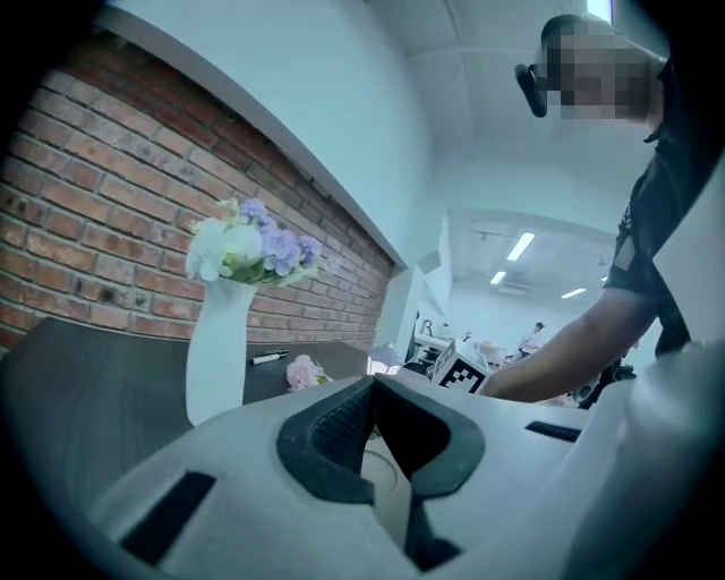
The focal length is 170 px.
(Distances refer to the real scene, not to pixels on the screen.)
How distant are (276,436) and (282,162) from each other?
74.5 centimetres

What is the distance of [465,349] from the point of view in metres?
0.231

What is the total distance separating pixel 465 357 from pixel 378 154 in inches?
39.03

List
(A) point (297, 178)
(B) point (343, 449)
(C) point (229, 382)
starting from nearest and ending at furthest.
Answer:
(B) point (343, 449)
(C) point (229, 382)
(A) point (297, 178)

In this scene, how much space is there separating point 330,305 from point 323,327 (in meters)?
0.125

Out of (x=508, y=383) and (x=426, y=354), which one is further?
(x=426, y=354)

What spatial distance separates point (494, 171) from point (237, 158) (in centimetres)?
208.3

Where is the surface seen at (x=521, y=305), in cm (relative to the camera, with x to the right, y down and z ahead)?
(469.6, 45.3, 417.0)

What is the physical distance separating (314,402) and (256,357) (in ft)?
1.602

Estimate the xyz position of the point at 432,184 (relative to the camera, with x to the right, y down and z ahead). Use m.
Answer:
(0.678, -1.113, 1.561)

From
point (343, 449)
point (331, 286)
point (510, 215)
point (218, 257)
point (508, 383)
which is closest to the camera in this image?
point (343, 449)

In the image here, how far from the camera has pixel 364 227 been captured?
92.5 centimetres

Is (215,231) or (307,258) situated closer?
(215,231)

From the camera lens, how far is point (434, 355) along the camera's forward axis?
87.86 inches

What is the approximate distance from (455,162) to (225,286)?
222.9 centimetres

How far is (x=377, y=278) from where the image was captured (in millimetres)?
1284

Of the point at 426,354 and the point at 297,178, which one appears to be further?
the point at 426,354

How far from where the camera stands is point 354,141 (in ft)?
1.957

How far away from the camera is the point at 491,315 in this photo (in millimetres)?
4537

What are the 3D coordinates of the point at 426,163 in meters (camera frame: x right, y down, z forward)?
(0.586, -1.255, 1.419)

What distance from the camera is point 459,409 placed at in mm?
63

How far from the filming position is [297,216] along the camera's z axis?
2.038 ft

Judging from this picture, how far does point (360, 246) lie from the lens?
102.8 cm
